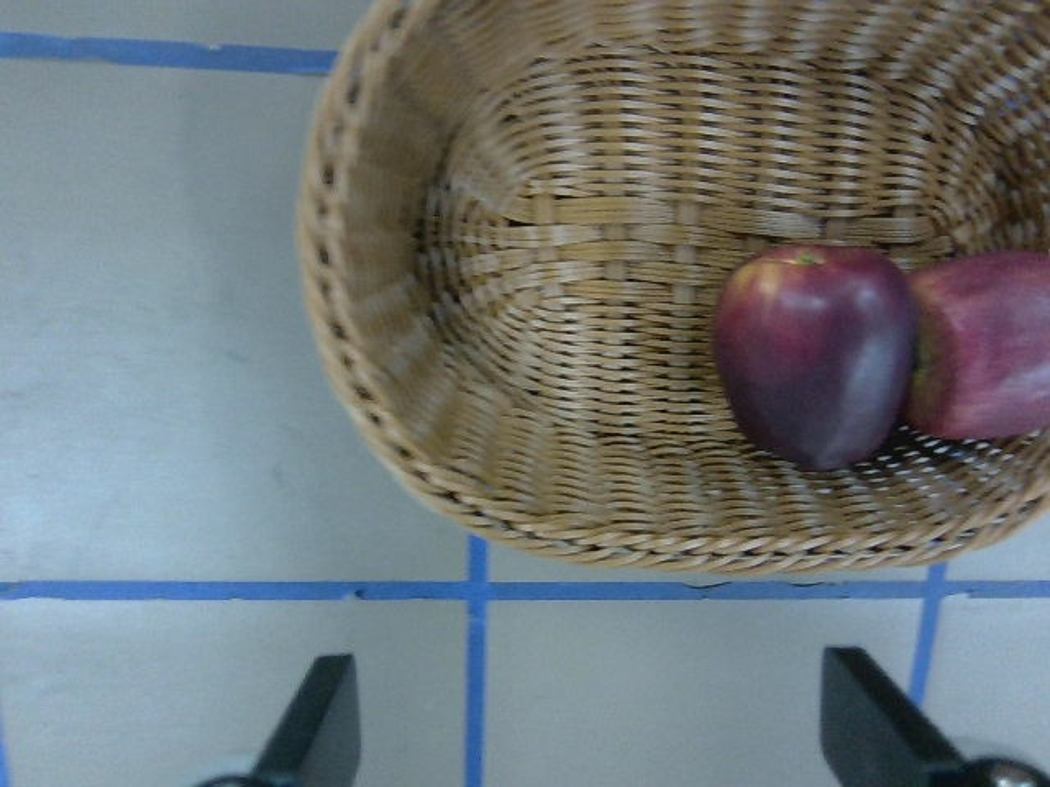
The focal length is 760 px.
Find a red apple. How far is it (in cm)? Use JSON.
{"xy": [814, 320], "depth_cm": 28.4}
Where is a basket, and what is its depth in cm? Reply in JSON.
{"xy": [542, 181], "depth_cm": 32.3}
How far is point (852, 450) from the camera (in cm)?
29.8
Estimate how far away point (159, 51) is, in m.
0.302
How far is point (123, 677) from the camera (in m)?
0.369
